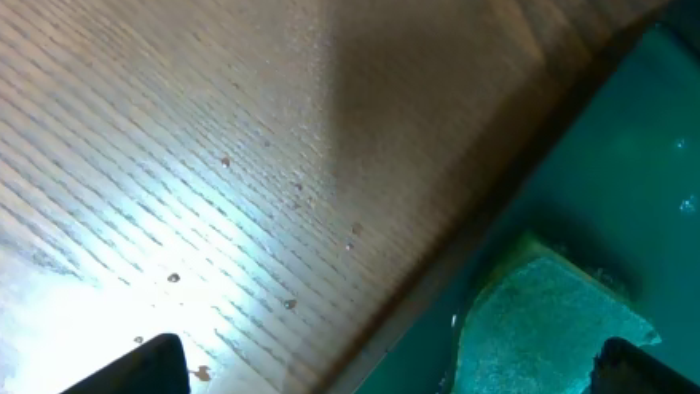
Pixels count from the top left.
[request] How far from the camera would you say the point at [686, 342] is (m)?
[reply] About 0.231 m
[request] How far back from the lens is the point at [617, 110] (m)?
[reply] About 0.211 m
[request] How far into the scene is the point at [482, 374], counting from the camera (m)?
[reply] About 0.204 m
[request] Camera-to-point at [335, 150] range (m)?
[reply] About 0.211 m
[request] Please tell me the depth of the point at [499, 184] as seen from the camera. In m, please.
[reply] About 0.213 m
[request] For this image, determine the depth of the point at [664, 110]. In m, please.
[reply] About 0.212 m
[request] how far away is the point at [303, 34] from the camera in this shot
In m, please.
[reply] About 0.203 m
